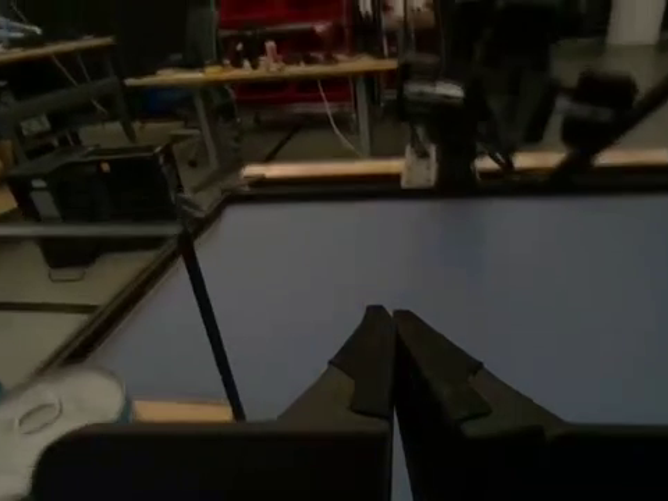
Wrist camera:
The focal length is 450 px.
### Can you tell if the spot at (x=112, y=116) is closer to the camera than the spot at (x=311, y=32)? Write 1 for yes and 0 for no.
0

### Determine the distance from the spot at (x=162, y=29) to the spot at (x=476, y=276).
11.7ft

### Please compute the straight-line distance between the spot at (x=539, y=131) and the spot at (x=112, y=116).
13.0ft

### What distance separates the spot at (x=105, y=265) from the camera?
8.0ft

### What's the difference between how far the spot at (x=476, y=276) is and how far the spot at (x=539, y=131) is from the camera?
0.4ft

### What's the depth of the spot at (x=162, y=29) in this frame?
10.9ft

